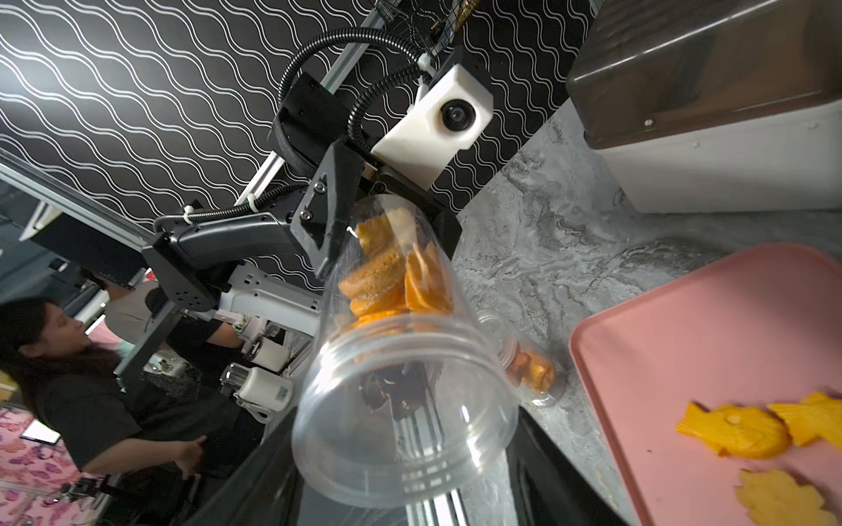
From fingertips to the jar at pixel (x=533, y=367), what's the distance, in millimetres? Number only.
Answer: 285
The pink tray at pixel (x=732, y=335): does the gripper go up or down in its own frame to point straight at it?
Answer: down
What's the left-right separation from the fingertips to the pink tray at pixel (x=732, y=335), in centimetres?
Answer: right by 29.8
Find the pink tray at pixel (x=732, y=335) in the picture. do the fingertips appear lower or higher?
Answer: Lower.
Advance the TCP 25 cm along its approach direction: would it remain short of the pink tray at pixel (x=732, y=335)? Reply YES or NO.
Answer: NO.
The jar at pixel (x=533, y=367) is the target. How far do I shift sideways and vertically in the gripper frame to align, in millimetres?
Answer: right by 140, down by 165
